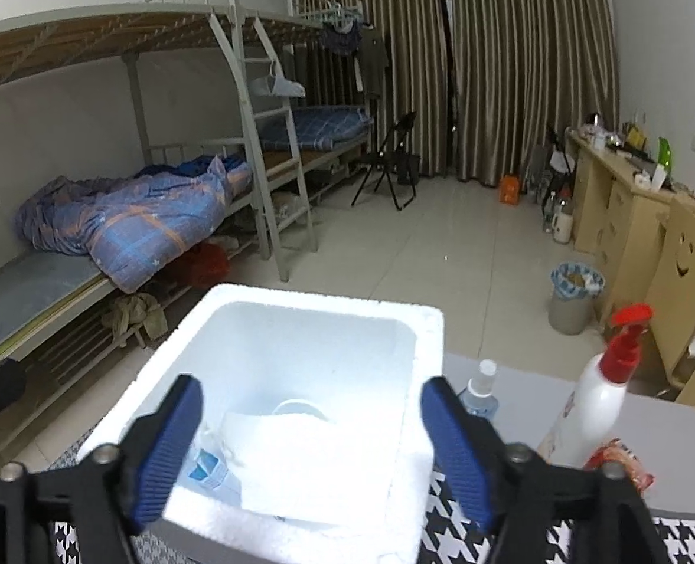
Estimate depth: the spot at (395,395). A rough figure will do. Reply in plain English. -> I'd say 10 inches.
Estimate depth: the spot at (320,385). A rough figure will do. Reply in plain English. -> I'd say 11 inches.
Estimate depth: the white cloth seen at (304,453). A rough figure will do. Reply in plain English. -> I'd say 10 inches.
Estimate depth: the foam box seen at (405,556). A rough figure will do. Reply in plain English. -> I'd say 4 inches.
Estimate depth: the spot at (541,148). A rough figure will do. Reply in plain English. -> I'd say 105 inches.
